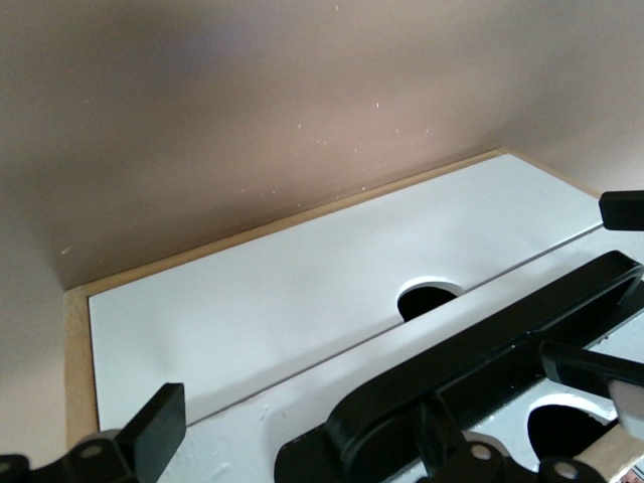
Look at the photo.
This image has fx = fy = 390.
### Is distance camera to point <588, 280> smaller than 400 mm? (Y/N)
Y.

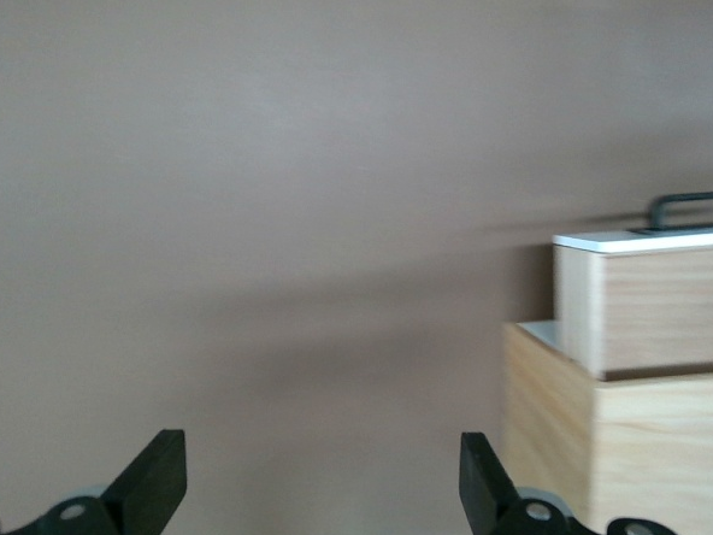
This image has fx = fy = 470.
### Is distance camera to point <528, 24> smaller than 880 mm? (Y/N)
Y.

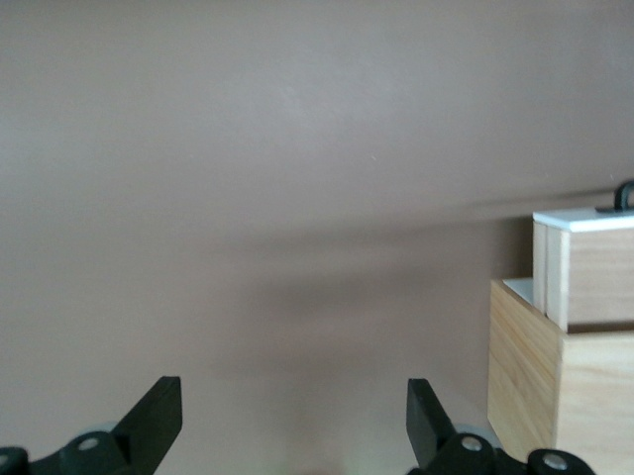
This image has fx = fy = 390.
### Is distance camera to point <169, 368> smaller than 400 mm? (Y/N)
N.

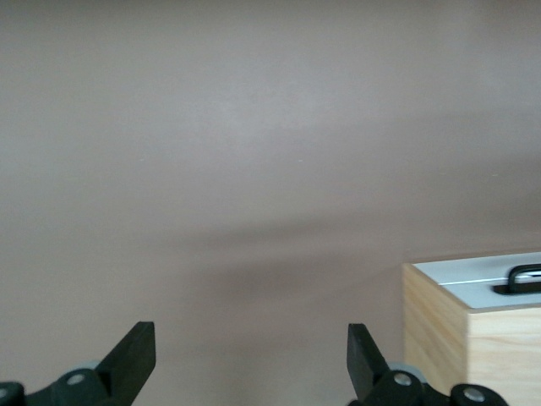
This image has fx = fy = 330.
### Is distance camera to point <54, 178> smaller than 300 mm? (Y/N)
N.

